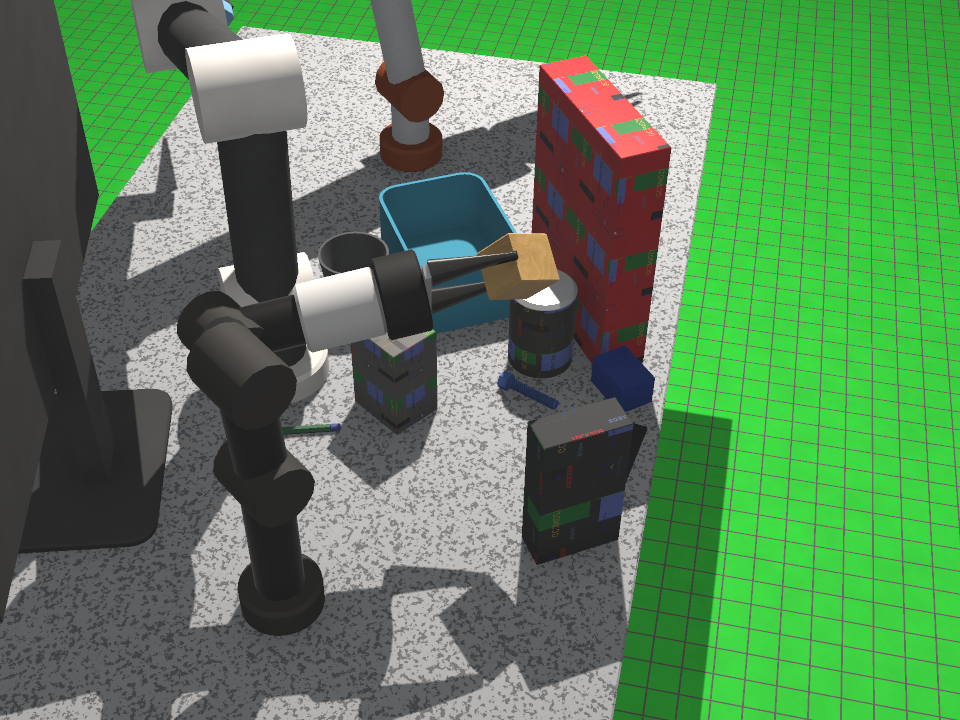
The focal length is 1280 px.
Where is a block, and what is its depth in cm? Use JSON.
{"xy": [623, 378], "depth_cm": 140.3}
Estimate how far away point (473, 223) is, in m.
1.654
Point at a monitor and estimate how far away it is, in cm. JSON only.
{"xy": [50, 329], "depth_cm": 118.0}
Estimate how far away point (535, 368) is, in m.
1.440
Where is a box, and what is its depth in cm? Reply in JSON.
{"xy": [599, 201], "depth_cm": 133.7}
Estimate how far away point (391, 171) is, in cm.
175.6
